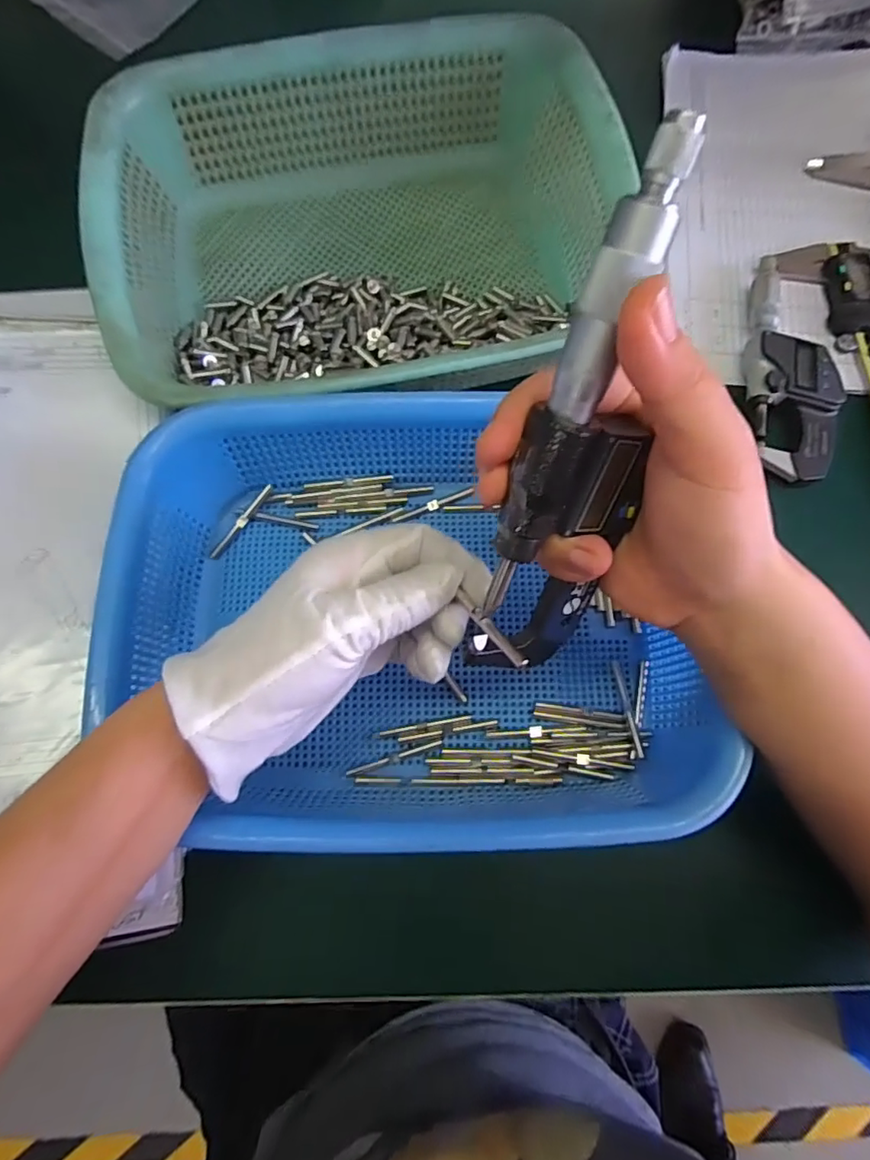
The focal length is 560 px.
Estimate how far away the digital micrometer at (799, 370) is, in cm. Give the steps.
Opposite edges: (760, 260), (825, 477)
True size: about 14.7 cm
Apparent size = sqrt((825 - 760)^2 + (477 - 260)^2) = 227 px
Depth = focal length * true size / apparent size = 560 * 14.7 / 227 = 36.3 cm
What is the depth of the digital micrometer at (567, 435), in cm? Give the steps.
Opposite edges: (667, 112), (532, 665)
True size: about 18.8 cm
Apparent size = sqrt((667 - 532)^2 + (665 - 112)^2) = 569 px
Depth = focal length * true size / apparent size = 560 * 18.8 / 569 = 18.5 cm
